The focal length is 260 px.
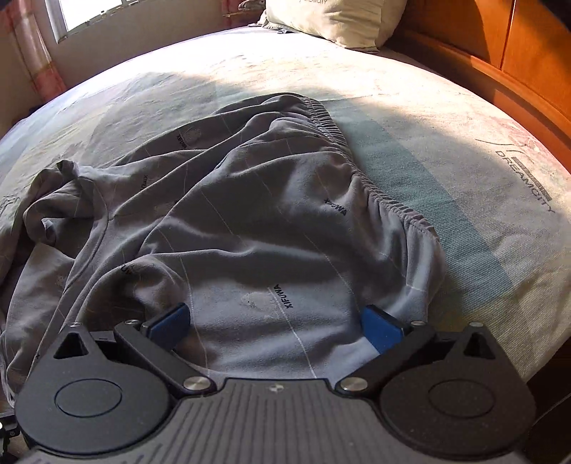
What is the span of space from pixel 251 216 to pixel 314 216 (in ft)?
0.152

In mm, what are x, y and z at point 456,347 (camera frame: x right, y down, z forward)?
(58, 33, 67)

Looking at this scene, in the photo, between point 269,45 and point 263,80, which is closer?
point 263,80

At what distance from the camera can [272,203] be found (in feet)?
0.600

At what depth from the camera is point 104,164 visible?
291mm

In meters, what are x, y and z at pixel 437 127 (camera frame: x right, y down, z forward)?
(0.199, -0.145, 0.261)

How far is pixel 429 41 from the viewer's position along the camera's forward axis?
1.340 ft

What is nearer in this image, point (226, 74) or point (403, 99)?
point (403, 99)

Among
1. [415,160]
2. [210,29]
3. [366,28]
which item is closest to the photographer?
[415,160]

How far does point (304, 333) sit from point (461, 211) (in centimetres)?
16.2

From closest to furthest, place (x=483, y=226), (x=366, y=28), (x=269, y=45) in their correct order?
(x=483, y=226) < (x=366, y=28) < (x=269, y=45)

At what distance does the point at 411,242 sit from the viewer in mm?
147

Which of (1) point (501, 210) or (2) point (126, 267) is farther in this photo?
(1) point (501, 210)

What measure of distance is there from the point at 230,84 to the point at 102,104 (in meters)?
0.365

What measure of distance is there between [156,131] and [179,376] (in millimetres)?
354

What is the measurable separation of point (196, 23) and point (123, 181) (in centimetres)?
236.9

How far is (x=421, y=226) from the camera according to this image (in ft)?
0.490

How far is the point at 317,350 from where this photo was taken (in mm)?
141

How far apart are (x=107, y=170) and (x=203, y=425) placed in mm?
283

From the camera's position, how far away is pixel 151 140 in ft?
0.852

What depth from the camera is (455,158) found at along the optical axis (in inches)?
8.71

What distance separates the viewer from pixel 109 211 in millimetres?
211

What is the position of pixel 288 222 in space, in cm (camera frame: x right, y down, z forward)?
(0.8, -1.6, 17.7)
